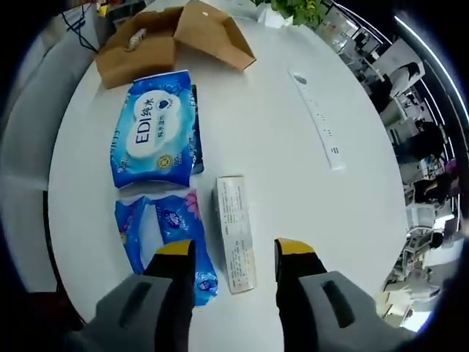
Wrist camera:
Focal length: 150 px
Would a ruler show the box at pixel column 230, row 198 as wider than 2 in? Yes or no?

no

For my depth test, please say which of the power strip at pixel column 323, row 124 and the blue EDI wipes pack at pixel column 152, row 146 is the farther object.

the power strip

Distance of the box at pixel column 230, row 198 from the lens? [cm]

about 14.1 cm

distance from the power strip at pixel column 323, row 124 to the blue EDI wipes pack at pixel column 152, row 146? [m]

about 0.339 m

